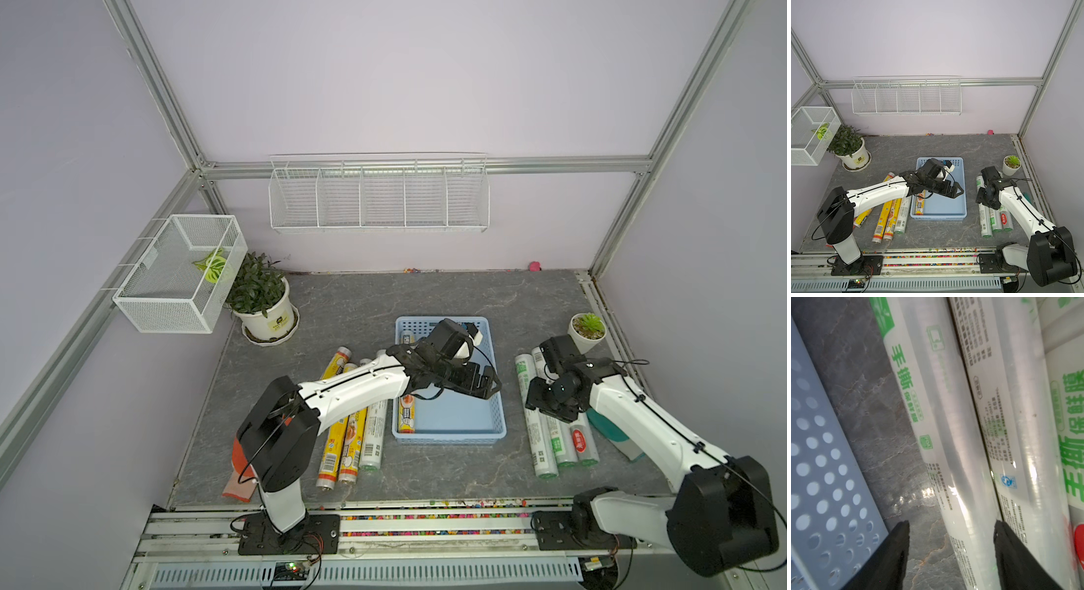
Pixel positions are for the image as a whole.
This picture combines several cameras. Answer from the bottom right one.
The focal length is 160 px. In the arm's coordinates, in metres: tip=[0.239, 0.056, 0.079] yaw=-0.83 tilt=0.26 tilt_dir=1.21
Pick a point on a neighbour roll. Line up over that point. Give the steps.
Neighbour roll: pixel (1013, 423)
Where the gripper would land: (953, 511)
Error right in the picture ≈ 0.034 m
Error up in the picture ≈ 0.058 m
Picture right, in the arm's axes = (cos(yaw), sin(yaw)) = (cos(-0.83), sin(-0.83)) = (0.675, -0.738)
Picture up, in the arm's axes = (-sin(yaw), cos(yaw)) = (0.738, 0.675)
Move = error right × picture right + error up × picture up = 0.034 × (0.675, -0.738) + 0.058 × (0.738, 0.675) = (0.066, 0.014) m
Goal = tip + move = (0.239, 0.056) + (0.066, 0.014) = (0.305, 0.070) m
Length of the move = √(0.066² + 0.014²) = 0.067 m
Lined up before moving (within 0.02 m)? 0.067 ≥ 0.02, so no
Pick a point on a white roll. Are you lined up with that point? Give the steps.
White roll: pixel (942, 449)
Where the gripper would land: (953, 511)
Error right in the picture ≈ -0.008 m
Error up in the picture ≈ 0.042 m
Picture right, in the arm's axes = (cos(yaw), sin(yaw)) = (cos(-0.83), sin(-0.83)) = (0.675, -0.738)
Picture up, in the arm's axes = (-sin(yaw), cos(yaw)) = (0.738, 0.675)
Move = error right × picture right + error up × picture up = -0.008 × (0.675, -0.738) + 0.042 × (0.738, 0.675) = (0.026, 0.034) m
Goal = tip + move = (0.239, 0.056) + (0.026, 0.034) = (0.265, 0.090) m
Length of the move = √(0.026² + 0.034²) = 0.043 m
Lined up (within 0.02 m)? 0.043 ≥ 0.02, so no
